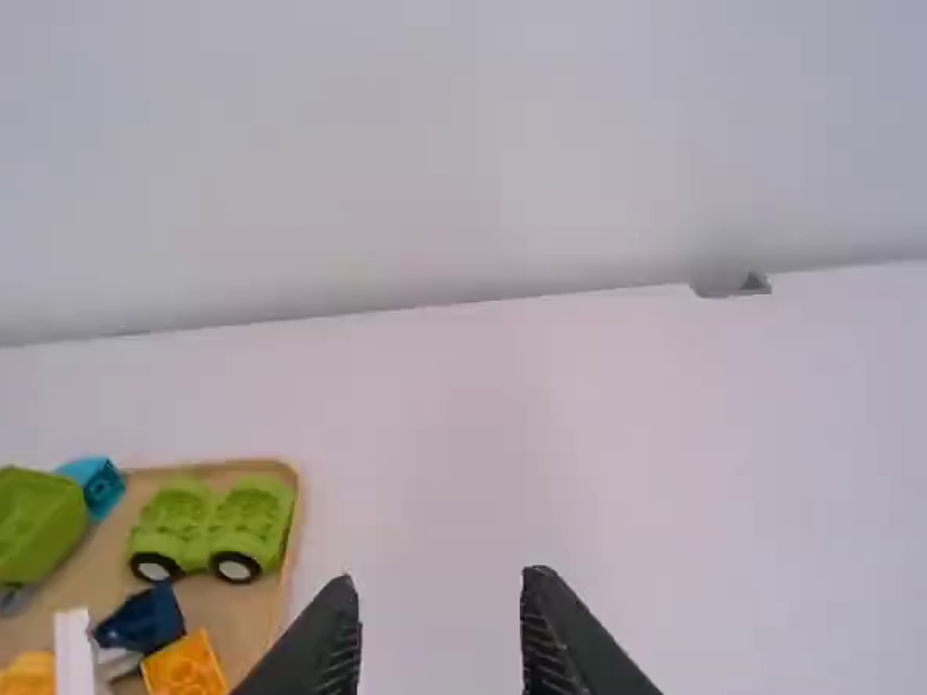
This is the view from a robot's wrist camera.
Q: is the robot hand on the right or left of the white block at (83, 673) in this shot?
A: right
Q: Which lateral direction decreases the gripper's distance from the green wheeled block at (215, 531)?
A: left
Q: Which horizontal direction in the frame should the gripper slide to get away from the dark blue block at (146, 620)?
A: right
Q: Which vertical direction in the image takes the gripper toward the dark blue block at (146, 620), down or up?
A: down
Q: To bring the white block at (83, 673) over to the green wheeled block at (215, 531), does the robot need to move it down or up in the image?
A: up
